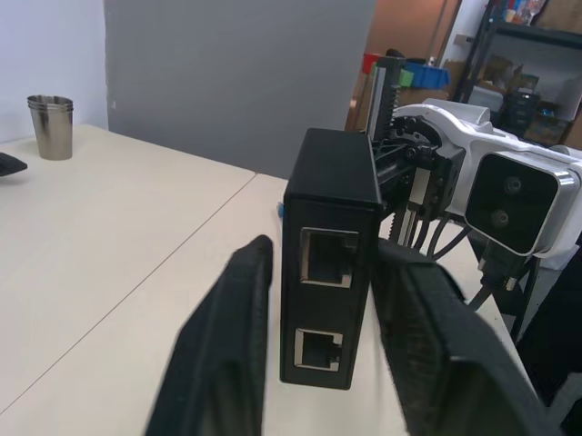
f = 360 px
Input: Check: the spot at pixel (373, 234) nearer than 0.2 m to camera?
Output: Yes.
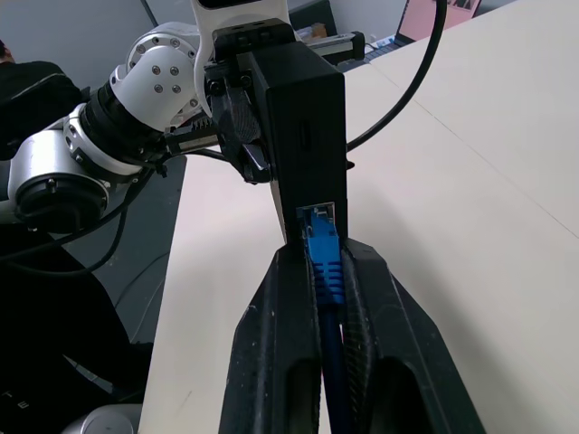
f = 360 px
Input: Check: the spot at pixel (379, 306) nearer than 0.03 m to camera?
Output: No.
